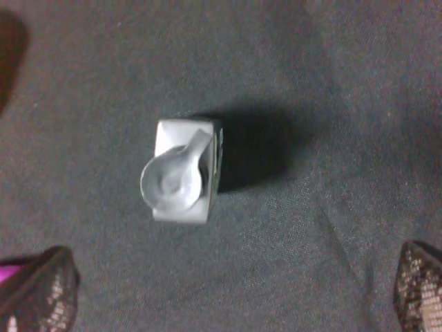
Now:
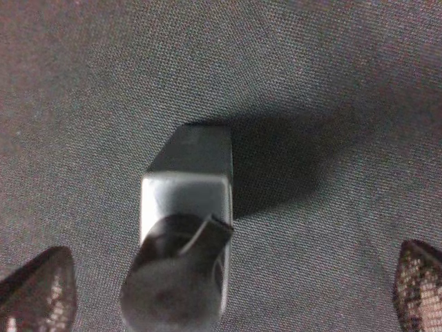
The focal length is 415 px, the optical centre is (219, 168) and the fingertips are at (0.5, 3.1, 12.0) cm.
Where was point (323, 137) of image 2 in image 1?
[290, 130]
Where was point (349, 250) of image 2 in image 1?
[310, 222]
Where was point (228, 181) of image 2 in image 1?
[214, 128]
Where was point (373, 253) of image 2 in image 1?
[329, 225]
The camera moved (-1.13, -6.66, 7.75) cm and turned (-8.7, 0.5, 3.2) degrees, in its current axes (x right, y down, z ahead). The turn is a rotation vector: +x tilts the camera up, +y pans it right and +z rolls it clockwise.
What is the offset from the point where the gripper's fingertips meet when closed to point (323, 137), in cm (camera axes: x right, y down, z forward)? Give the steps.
Match in image 1: (290, 130)
Lens distortion: small
Without the rotation = (290, 130) rotated by (8.7, -0.5, -3.2) degrees = (284, 61)
Parallax in y = 61 - 137 = -76 px
Pixels from centre = 61 - 168 = -107 px
Depth = (focal length × move down - pixels from centre × move ahead) / parallax = (415 × (-6.66) - (-107) × 7.75) / (-76) = (-2763.9 - (-829.25)) / (-76) = -1934.65 / (-76) = 25.5 cm
Right of the camera = (x - centre x) × depth / focal length = (323 - 219) × 25.5 / 415 = 6.4 cm
Down from the camera = (y - centre y) × depth / focal length = (137 - 168) × 25.5 / 415 = -1.9 cm
Offset = (right, down, depth) - fingertips = (6.4, -1.9, 25.5) - (0.5, 3.1, 12.0) = (5.9, -5.0, 13.5) cm
Is that point where the fingertips would close? no
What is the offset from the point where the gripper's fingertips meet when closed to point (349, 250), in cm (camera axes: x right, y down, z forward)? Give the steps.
Match in image 1: (310, 222)
Lens distortion: small
Without the rotation = (310, 222) rotated by (8.7, -0.5, -3.2) degrees = (307, 154)
Parallax in y = 154 - 250 = -96 px
Pixels from centre = 154 - 168 = -14 px
Depth = (focal length × move down - pixels from centre × move ahead) / parallax = (415 × (-6.66) - (-14) × 7.75) / (-96) = (-2763.9 - (-108.5)) / (-96) = -2655.4 / (-96) = 27.7 cm
Right of the camera ≈ 8.5 cm
Down from the camera ≈ 5.4 cm
Offset = (right, down, depth) - fingertips = (8.5, 5.4, 27.7) - (0.5, 3.1, 12.0) = (8.0, 2.3, 15.7) cm
Is that point where the fingertips would close? no
